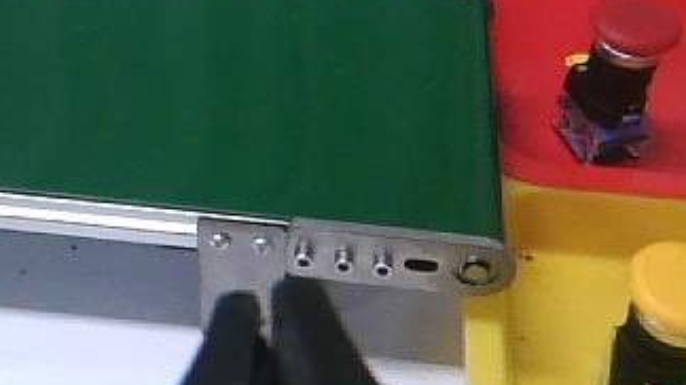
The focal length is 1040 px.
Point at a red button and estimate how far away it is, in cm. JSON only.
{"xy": [636, 24], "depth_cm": 44.7}
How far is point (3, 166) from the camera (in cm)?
39.2
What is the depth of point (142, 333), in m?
0.42
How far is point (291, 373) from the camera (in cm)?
9.2
